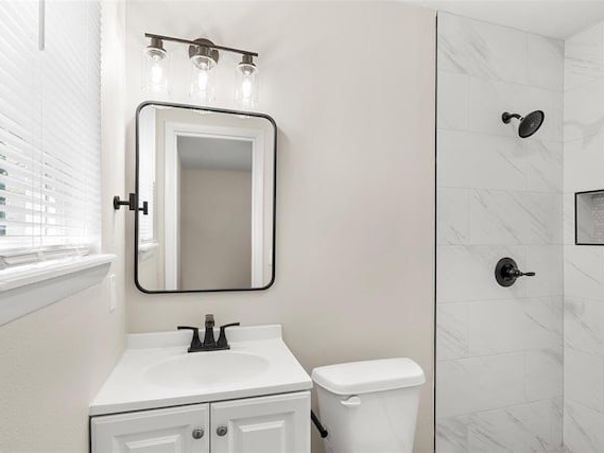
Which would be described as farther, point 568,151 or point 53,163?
point 568,151

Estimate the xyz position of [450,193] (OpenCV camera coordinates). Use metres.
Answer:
(0.79, -0.17, 2.01)

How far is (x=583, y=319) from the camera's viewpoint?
2.10 metres

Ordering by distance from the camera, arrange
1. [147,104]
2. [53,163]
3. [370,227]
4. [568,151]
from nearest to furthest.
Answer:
[53,163] < [147,104] < [370,227] < [568,151]

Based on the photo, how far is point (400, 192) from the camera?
1924mm

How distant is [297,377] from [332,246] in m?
0.69

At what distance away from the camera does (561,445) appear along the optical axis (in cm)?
220

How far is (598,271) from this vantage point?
2036mm

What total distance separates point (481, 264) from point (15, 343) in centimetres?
203

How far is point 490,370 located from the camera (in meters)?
2.07

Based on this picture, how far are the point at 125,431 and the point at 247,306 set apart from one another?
71 centimetres

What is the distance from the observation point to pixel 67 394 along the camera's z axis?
86cm

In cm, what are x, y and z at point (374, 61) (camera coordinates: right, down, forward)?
(36, -83, 190)

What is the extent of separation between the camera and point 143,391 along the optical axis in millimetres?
1160

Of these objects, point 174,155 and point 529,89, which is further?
point 529,89

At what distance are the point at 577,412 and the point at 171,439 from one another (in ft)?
7.31

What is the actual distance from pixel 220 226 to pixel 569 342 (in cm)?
208

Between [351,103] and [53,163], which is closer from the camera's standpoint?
[53,163]

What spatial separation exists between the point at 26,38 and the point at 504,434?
259cm

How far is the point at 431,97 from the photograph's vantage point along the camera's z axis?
1985 millimetres

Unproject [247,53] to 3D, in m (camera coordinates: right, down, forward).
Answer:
(-0.23, -0.74, 1.64)

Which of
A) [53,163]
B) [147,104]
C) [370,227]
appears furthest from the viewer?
[370,227]

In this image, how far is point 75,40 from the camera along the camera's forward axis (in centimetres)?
92
